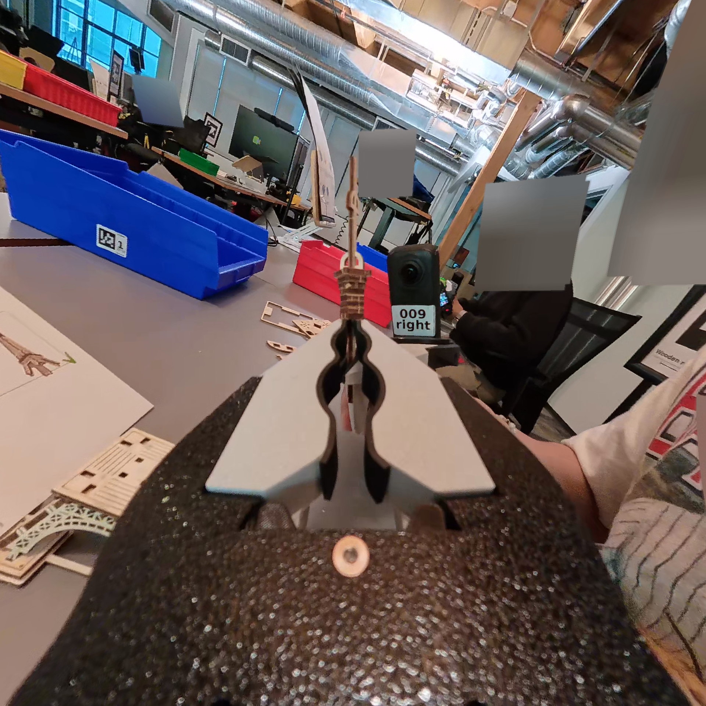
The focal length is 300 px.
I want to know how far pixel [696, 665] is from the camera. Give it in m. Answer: Around 0.184 m.
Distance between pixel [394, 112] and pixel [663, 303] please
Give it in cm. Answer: Straight line: 477.4 cm.
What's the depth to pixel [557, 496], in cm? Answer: I'd say 6.3 cm.
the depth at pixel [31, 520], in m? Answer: About 0.136 m.
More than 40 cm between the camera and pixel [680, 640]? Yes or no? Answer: no
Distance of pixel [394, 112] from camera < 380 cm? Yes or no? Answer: no
